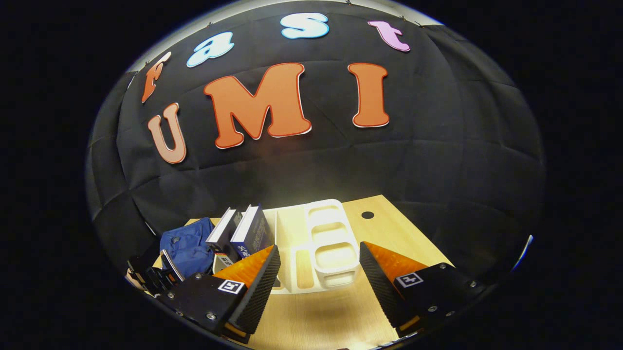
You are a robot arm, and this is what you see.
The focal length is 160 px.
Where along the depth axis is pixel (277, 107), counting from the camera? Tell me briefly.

From the viewpoint of this photo, pixel (277, 107) is 0.449 metres away.

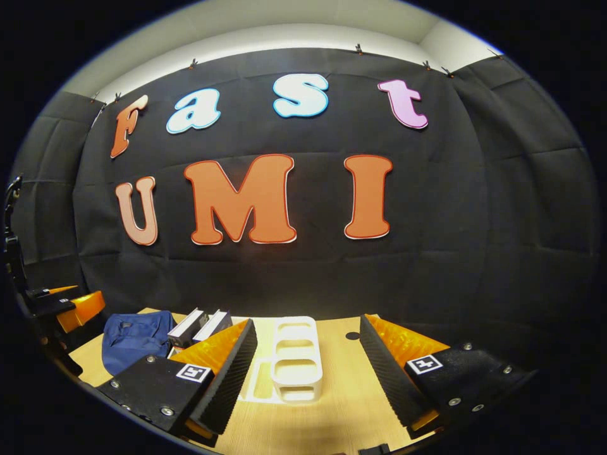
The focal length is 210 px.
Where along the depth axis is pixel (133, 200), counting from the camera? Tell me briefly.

From the viewpoint of this photo, pixel (133, 200) is 0.580 metres away.

